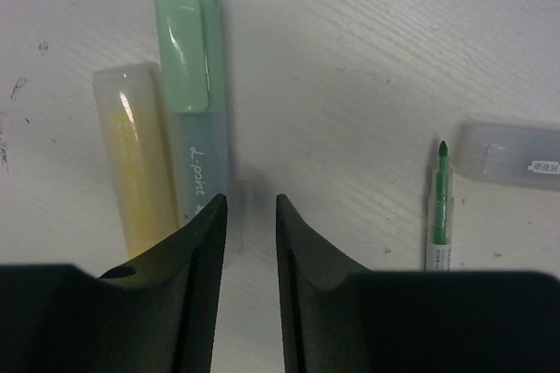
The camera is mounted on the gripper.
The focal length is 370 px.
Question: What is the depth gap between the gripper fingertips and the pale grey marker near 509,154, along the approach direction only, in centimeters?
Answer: 1.5 cm.

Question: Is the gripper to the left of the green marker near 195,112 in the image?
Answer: No.

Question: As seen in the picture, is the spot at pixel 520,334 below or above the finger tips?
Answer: Below.

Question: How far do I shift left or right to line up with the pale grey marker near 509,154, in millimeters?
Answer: Right 103 mm.

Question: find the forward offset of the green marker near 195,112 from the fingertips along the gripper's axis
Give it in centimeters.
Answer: 2.6 cm.

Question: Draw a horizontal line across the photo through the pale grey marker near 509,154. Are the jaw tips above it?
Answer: No.

